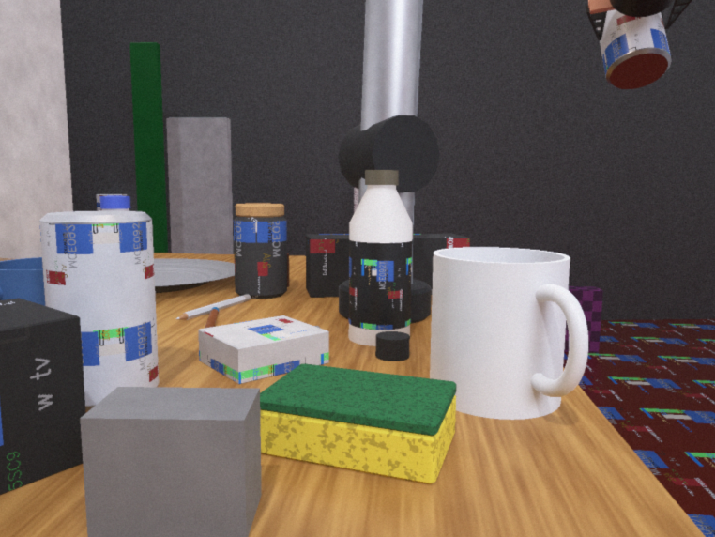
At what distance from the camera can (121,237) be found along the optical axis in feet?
1.127

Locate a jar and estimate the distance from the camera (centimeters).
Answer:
(260, 251), 68.6 centimeters

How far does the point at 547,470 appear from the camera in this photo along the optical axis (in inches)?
11.20

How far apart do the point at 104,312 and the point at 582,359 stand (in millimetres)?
280

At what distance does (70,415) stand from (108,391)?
0.240 feet

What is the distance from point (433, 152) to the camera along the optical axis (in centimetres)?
57.2

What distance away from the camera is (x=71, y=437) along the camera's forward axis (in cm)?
28.0

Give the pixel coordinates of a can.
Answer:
(633,50)

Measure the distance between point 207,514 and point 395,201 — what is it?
0.327 meters

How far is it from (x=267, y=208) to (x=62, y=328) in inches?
16.79

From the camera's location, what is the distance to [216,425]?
0.717 feet

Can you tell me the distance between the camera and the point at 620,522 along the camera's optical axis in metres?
0.241

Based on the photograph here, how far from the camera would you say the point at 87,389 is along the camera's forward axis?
0.347m

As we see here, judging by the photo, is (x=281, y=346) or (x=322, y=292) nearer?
(x=281, y=346)

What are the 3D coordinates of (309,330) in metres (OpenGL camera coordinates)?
(-0.038, -0.049, -0.446)

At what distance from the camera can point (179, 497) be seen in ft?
0.731

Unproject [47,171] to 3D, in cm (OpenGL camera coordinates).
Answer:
(-59.9, 18.8, -108.5)

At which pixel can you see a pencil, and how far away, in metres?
(219,306), 0.632 metres

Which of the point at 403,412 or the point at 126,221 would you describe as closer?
the point at 403,412

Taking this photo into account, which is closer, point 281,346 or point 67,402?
point 67,402

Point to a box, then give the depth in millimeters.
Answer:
(262,347), 409 millimeters
